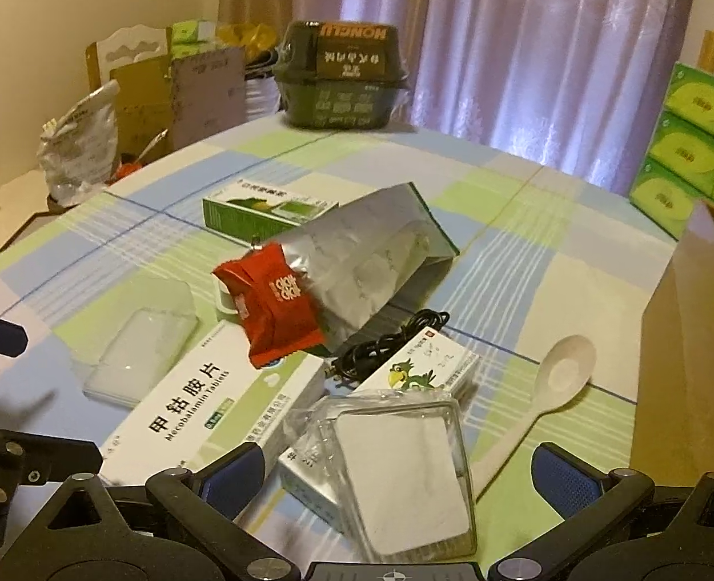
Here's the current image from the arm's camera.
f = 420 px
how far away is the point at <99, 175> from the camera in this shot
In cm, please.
98.7 centimeters.
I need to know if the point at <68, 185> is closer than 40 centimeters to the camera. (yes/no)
No.
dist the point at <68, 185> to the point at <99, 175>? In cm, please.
Estimated: 9.3 centimeters.
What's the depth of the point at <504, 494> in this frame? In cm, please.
Close to 19.2 centimeters.
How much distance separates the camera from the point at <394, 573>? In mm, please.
Looks like 53 millimeters.
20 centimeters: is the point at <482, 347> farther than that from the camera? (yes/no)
Yes.
